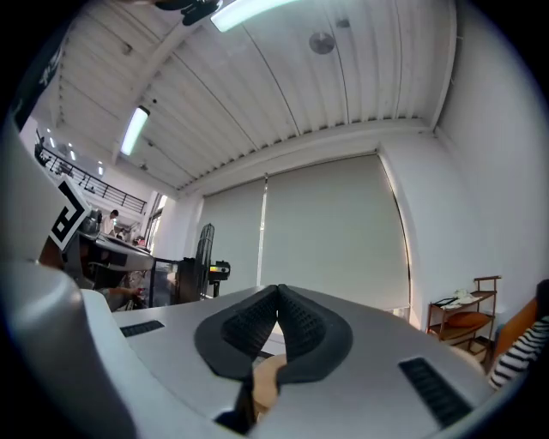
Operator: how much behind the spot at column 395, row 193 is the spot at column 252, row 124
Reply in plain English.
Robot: Depth difference is 45cm.
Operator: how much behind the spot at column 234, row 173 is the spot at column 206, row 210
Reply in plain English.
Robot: Depth difference is 40cm.
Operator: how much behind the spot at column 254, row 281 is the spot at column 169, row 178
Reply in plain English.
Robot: Depth difference is 116cm.
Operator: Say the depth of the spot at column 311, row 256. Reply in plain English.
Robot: Depth: 159cm.
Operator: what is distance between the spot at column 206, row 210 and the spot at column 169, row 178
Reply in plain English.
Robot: Just about 157cm.
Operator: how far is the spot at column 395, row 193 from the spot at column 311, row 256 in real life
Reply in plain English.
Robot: Roughly 141cm.
